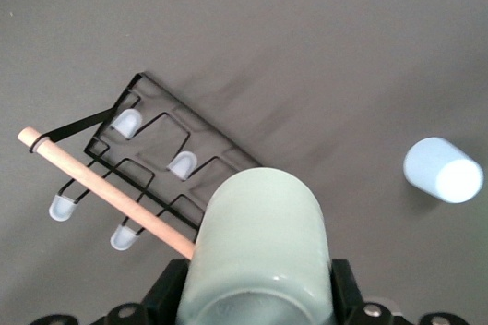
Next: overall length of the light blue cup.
About 106 mm
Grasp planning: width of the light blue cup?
About 68 mm
